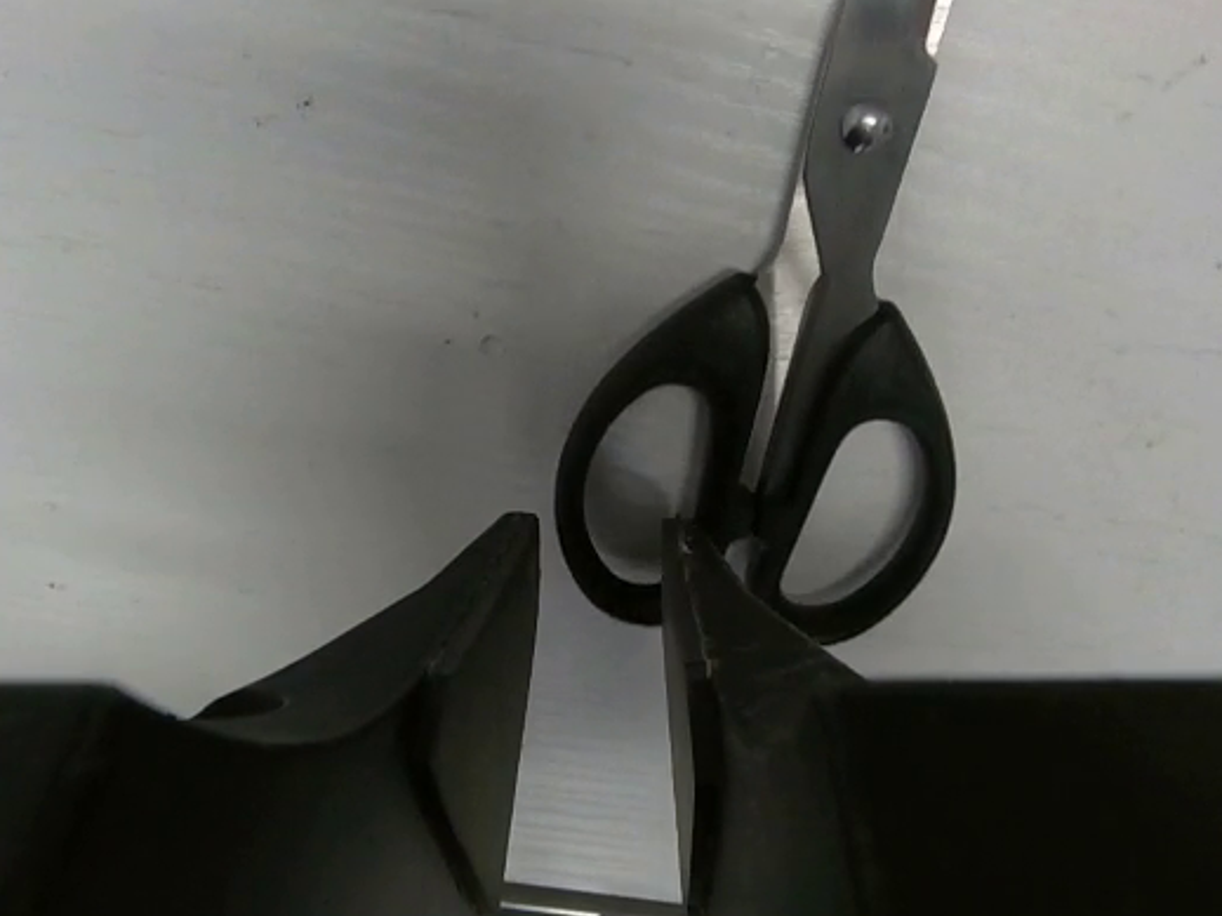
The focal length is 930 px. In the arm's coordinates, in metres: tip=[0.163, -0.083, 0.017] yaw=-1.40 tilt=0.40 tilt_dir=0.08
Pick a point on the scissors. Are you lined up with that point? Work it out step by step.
Scissors: at (860, 370)
Where the gripper would land: (596, 519)
Gap right in the image ≈ 0.040 m
Gap up in the image ≈ 0.028 m
Image right, in the arm's axes = (cos(yaw), sin(yaw)) = (cos(-1.40), sin(-1.40)) = (0.170, -0.985)
Image up, in the arm's axes = (-sin(yaw), cos(yaw)) = (0.985, 0.170)
Move = gap right × image right + gap up × image up = 0.040 × (0.170, -0.985) + 0.028 × (0.985, 0.170) = (0.034, -0.035) m
Target = tip + move = (0.163, -0.083) + (0.034, -0.035) = (0.197, -0.118) m
Distance to move = √(0.034² + (-0.035)²) = 0.049 m
Lined up (within 0.02 m)? 0.049 ≥ 0.02, so no
